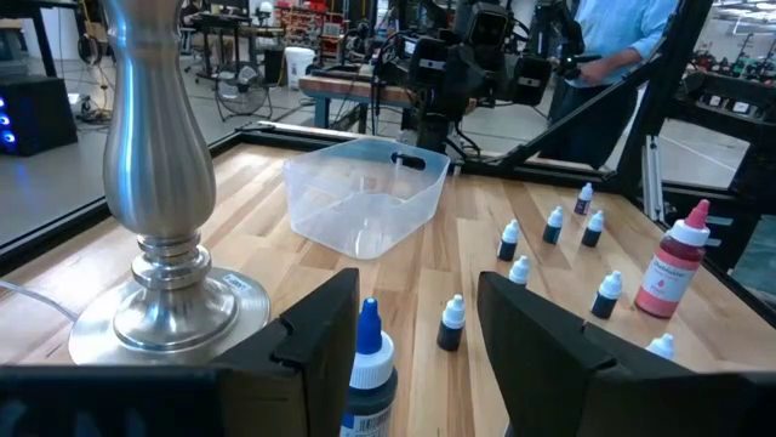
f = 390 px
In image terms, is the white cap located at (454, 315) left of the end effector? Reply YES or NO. NO
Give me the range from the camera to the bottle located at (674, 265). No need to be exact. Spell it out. thirty-seven centimetres
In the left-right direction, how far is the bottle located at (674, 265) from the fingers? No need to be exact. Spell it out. right: twenty-six centimetres
